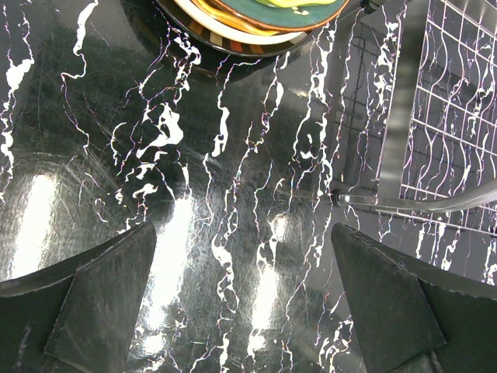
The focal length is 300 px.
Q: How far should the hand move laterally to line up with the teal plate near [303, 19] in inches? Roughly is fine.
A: right: 2 inches
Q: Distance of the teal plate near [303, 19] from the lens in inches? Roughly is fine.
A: roughly 10 inches
